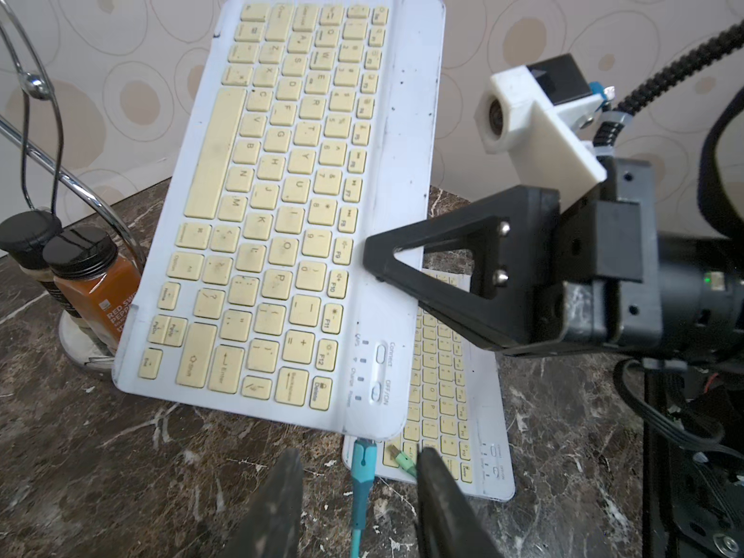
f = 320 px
**How far is the keyboard @ x=264, y=329 laterally from where the fingertips are? In mm, please. No need to be exact. Number only. Use signs: + is right.**
-45

**How far to go forward till I'm level with the keyboard @ x=264, y=329? In mm, please. No need to be exact. Number only.**
68

